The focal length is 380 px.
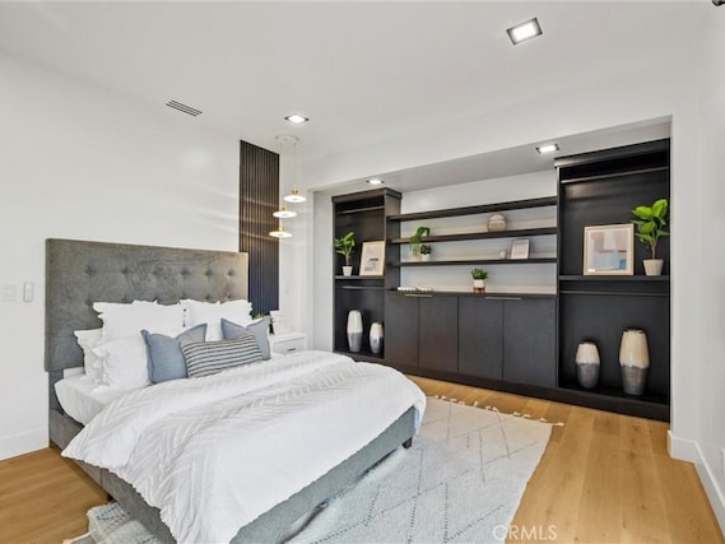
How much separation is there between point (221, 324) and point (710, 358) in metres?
3.28

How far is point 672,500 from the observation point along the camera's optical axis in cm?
203

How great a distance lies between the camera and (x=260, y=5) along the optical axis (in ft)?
6.97

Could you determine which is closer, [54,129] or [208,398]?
[208,398]

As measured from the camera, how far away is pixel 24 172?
2.64 meters

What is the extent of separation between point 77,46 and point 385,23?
2048 mm

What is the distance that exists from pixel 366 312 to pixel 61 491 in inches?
144

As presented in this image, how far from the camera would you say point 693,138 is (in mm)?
2510

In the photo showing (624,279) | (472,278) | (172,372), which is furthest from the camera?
(472,278)

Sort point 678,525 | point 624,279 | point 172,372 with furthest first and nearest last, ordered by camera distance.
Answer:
1. point 624,279
2. point 172,372
3. point 678,525

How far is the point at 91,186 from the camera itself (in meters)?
2.98

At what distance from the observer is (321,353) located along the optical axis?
2.89 metres

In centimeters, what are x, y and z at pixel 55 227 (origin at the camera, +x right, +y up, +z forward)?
(-226, 33, 279)

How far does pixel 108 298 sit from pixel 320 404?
2150 mm

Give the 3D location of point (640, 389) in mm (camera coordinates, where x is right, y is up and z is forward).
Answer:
(2422, -1022, 3245)

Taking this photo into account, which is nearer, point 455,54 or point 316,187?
point 455,54

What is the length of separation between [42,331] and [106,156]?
1.43m

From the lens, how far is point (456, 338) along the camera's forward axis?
4.13 m

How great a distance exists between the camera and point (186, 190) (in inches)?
143

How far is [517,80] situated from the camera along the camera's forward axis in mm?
2889

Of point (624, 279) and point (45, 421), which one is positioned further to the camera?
point (624, 279)

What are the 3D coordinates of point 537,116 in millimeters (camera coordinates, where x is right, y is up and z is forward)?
(1480, 1315, 3160)

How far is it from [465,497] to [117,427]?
1778 millimetres
